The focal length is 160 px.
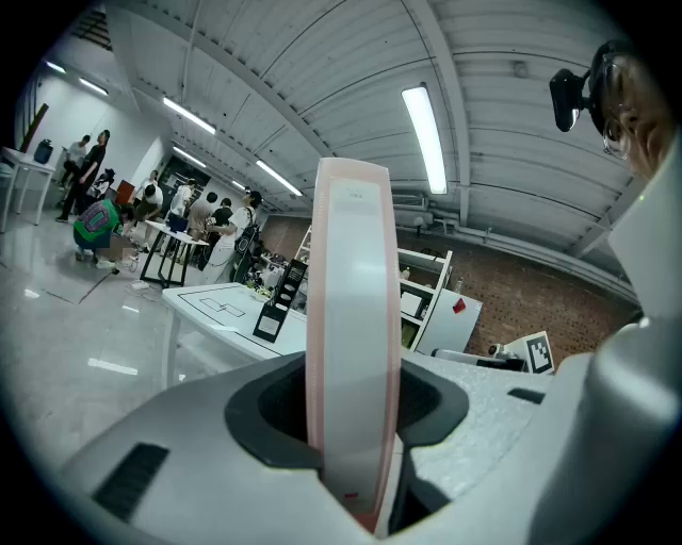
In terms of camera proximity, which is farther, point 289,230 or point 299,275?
point 289,230

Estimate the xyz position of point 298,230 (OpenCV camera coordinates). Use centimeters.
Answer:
(-138.5, -134.9, 506.8)

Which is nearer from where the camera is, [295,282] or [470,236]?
[295,282]

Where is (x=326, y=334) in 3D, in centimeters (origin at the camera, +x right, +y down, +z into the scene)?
(-0.7, 2.9, 7.1)

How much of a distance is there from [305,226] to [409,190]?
133.44 inches

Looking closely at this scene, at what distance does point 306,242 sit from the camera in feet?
12.146

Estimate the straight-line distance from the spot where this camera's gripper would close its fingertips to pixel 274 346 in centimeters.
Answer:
55.5

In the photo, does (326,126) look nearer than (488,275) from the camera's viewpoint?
Yes

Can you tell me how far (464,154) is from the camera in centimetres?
122.7

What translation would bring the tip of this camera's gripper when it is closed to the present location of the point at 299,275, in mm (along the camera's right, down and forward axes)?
(-218, -36, 690)

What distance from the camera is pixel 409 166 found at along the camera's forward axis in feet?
6.580

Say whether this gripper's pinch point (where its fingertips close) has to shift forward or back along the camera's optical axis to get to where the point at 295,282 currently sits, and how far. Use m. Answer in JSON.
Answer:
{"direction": "forward", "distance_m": 0.685}

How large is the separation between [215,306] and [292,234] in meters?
4.931

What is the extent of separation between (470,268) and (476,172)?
1.559 meters

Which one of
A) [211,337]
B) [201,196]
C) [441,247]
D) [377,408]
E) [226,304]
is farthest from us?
[201,196]

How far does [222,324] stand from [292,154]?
348.9cm

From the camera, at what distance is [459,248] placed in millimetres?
2497

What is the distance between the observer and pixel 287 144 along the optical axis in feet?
8.150

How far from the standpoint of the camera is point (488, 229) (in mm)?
1956

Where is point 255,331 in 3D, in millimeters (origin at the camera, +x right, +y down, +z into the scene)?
(-326, 227, 547)

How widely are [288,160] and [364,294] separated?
401.9 centimetres

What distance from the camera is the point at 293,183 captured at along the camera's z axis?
4005 millimetres

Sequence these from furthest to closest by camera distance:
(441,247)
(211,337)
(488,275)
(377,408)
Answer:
(441,247)
(488,275)
(211,337)
(377,408)

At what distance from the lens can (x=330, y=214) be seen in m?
0.081

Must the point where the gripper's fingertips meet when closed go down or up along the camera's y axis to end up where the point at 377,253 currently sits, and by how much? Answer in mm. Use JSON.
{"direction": "up", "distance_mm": 62}

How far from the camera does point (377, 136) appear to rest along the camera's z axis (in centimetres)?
173.2
